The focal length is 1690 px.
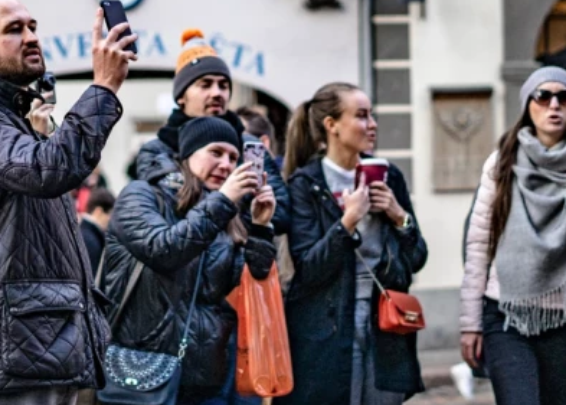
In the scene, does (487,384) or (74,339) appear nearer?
(74,339)

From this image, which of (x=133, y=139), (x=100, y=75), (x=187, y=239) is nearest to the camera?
(x=100, y=75)

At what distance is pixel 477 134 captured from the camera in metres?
16.4

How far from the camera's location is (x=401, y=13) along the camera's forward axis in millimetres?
16455

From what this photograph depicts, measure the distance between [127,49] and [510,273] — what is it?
7.69ft

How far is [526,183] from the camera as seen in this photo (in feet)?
22.0

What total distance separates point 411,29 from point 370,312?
10136 mm

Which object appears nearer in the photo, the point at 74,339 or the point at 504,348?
the point at 74,339

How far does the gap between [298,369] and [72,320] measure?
71.0 inches

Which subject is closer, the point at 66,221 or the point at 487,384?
the point at 66,221

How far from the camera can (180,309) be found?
5872mm

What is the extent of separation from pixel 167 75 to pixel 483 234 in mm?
10731

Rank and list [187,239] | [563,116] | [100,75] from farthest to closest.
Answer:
[563,116]
[187,239]
[100,75]

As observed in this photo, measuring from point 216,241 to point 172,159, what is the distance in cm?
36

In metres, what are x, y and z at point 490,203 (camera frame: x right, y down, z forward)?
(0.84, 0.01, 6.80)

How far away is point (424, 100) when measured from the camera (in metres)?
16.4

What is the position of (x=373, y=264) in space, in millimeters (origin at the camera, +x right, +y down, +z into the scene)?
(357, 244, 6642)

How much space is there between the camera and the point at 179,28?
16473 mm

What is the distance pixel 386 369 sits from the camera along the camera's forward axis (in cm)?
650

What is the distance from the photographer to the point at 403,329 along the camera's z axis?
254 inches

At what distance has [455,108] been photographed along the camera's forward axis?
16.4 m

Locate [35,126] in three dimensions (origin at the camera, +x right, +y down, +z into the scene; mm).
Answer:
(-854, -263, 5870)

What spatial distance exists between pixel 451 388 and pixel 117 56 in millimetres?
9848
